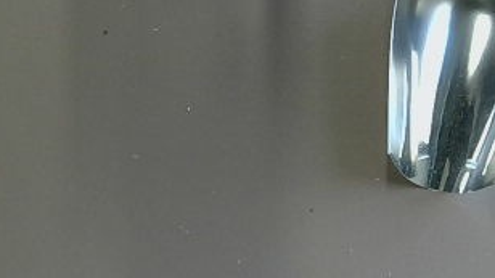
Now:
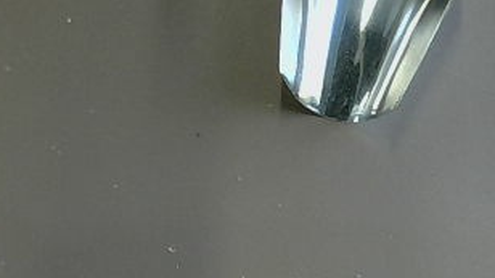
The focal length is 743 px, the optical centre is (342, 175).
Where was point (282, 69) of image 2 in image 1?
[389, 148]
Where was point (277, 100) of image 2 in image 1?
[383, 175]
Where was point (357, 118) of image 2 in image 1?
[462, 189]
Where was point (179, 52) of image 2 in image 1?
[290, 132]
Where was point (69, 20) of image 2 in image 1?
[189, 107]
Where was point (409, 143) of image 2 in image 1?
out of view
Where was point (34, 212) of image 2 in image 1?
out of view
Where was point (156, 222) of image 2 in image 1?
out of view
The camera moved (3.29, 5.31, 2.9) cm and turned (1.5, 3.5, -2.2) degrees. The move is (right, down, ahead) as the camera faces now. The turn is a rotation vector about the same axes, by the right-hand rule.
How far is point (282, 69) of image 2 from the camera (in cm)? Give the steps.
Match in image 1: (389, 148)
Lens distortion: small
Corrected for the turn = (389, 148) rotated by (-1.5, -3.5, 2.2) degrees = (344, 168)
Parallax in y = 168 - 69 = 99 px
Pixels from centre = 168 - 175 = -7 px
Depth = (focal length * move down - pixels from centre * move ahead) / parallax = (743 * 5.31 - (-7) * 2.9) / 99 = (3945.33 - (-20.3)) / 99 = 3965.63 / 99 = 40.1 cm
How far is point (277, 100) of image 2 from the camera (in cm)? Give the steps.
Match in image 1: (383, 175)
Lens distortion: small
Corrected for the turn = (383, 175) rotated by (-1.5, -3.5, 2.2) degrees = (337, 195)
Parallax in y = 195 - 100 = 95 px
Pixels from centre = 195 - 175 = 20 px
Depth = (focal length * move down - pixels from centre * move ahead) / parallax = (743 * 5.31 - 20 * 2.9) / 95 = (3945.33 - 58) / 95 = 3887.33 / 95 = 40.9 cm
